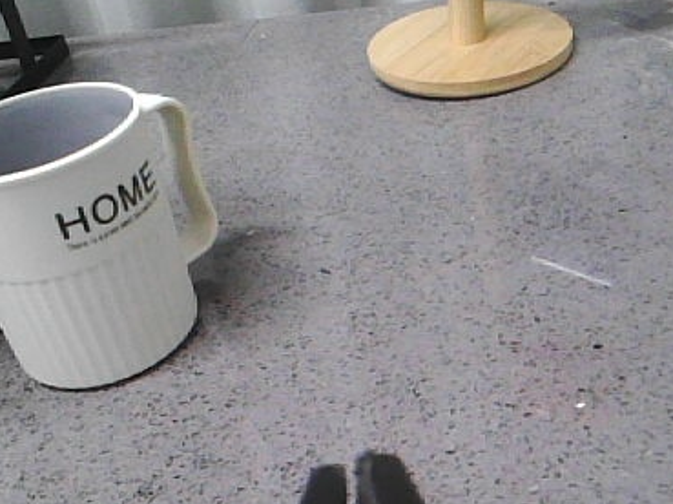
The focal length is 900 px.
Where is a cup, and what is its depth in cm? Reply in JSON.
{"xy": [44, 179], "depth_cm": 30.2}
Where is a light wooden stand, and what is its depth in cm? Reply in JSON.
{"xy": [475, 46], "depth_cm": 55.4}
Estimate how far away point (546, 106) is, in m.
0.50
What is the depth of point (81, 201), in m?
0.31
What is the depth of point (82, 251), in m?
0.32
